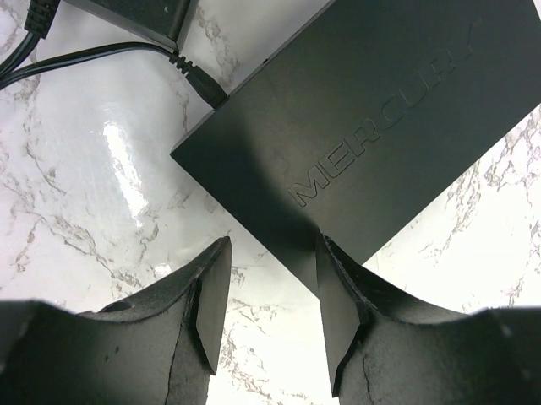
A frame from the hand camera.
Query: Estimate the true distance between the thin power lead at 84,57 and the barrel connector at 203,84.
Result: 0.045 metres
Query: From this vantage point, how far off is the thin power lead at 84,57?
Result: 0.121 metres
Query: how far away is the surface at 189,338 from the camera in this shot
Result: 0.078 metres
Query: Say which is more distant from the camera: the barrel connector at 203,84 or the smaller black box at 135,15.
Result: the barrel connector
